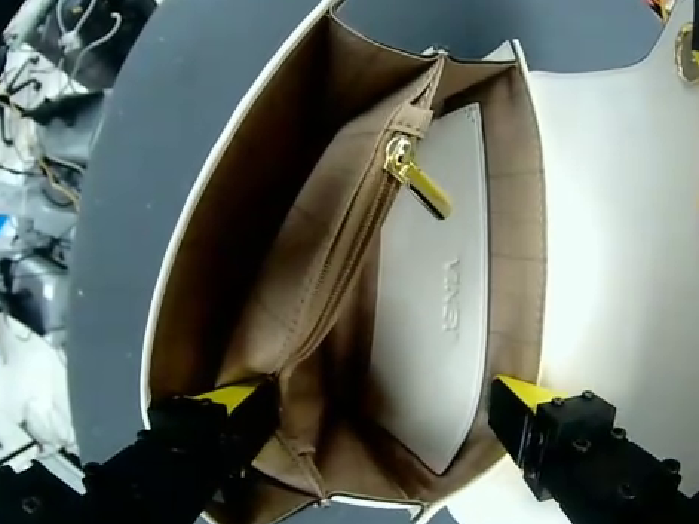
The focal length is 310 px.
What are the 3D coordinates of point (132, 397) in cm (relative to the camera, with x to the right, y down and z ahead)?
(-17.0, 10.1, 18.3)

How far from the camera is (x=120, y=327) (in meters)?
0.184

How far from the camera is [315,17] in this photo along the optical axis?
6.8 centimetres

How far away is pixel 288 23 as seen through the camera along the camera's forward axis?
0.191m

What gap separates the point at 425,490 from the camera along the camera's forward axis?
0.321 feet

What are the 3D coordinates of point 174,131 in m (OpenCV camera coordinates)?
(-0.128, -0.093, 0.188)

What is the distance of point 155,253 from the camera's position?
0.611ft

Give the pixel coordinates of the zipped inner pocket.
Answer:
(404, 178)

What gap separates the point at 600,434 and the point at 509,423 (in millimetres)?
36

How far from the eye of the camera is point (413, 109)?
7.7 centimetres

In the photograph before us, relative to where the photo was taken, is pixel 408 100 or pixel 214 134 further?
pixel 214 134

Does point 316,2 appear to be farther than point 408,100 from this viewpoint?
Yes

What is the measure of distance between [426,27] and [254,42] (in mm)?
134

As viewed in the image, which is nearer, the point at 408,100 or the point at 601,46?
the point at 408,100

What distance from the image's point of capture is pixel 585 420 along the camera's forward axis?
5.8 centimetres

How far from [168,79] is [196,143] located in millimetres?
74

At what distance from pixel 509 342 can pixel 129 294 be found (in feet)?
0.765

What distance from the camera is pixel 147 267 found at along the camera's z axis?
0.186 meters
